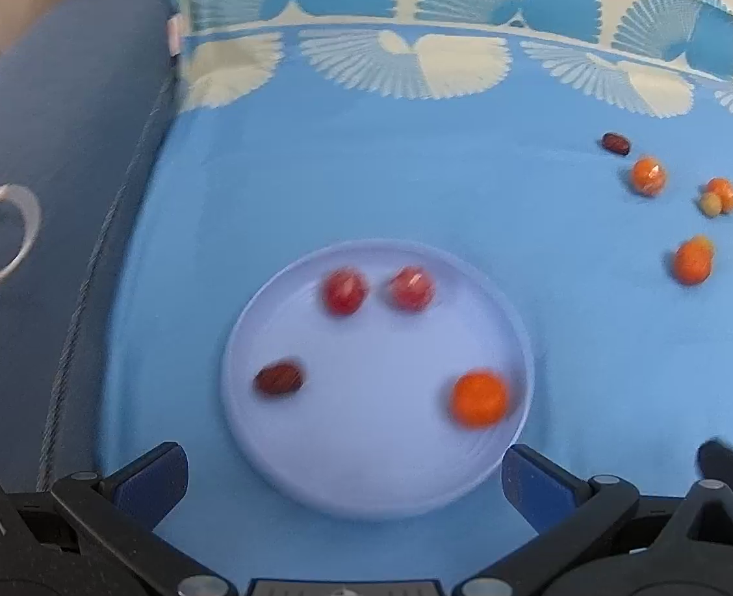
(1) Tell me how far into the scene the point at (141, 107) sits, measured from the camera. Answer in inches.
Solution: 17.4in from the camera.
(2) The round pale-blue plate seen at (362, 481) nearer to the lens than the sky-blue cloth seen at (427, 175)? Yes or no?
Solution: Yes
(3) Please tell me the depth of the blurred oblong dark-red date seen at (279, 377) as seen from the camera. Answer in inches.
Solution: Looks like 12.0in.
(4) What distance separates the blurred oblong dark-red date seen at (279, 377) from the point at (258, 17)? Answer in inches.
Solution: approx 19.4in
